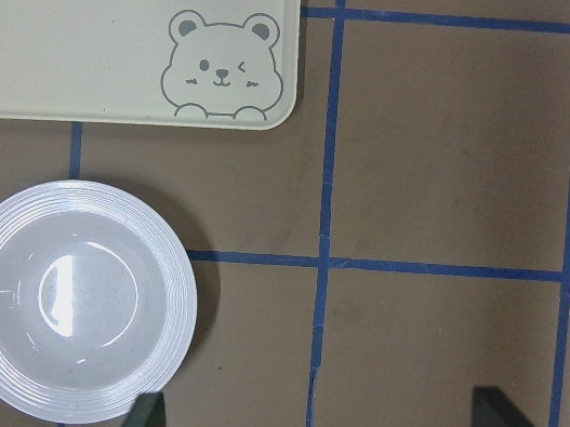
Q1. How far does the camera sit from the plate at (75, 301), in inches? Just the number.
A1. 18.8

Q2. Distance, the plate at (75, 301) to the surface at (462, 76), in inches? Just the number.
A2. 16.9

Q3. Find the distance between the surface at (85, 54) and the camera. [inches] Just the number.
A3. 18.8

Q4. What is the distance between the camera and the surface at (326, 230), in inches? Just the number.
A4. 19.2

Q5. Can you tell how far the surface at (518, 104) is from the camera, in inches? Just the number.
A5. 19.2

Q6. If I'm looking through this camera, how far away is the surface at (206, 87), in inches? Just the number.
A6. 18.9

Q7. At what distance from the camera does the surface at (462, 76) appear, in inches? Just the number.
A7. 19.2

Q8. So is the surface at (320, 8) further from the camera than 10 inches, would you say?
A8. yes

